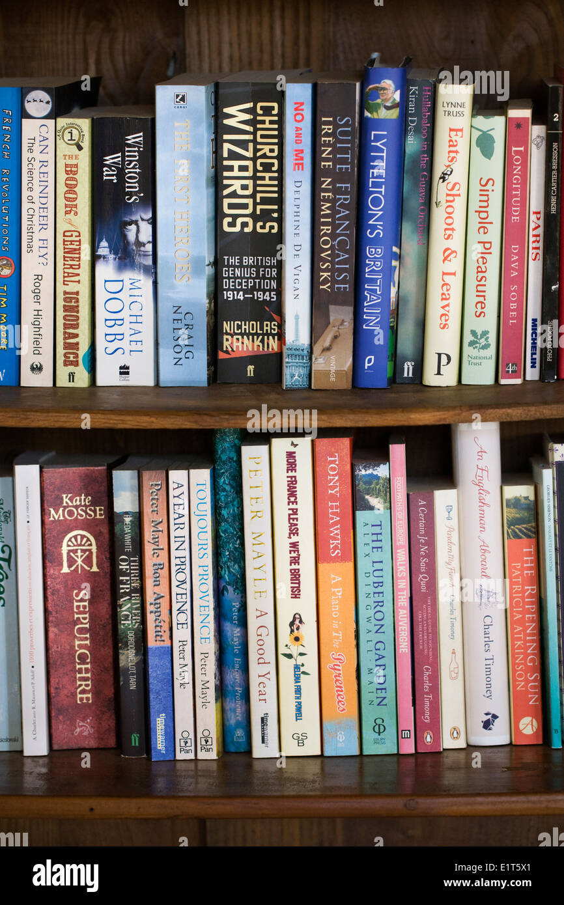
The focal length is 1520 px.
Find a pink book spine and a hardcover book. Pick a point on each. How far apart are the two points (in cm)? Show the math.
Pink book spine: at (400, 598), depth: about 100.2 cm
Hardcover book: at (380, 221), depth: about 95.1 cm
Gap across the image: about 24.2 cm
Depth gap = 100.2 - 95.1 = 5.1 cm
Distance = sqrt(gap across the image^2 + depth gap^2) = sqrt(24.2^2 + 5.1^2) = 24.7 cm
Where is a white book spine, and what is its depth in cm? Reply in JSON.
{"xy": [482, 582], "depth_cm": 101.0}
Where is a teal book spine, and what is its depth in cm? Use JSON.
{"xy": [232, 588], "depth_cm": 100.6}
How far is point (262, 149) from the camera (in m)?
0.95
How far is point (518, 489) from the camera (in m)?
1.01
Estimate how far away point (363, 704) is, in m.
1.01
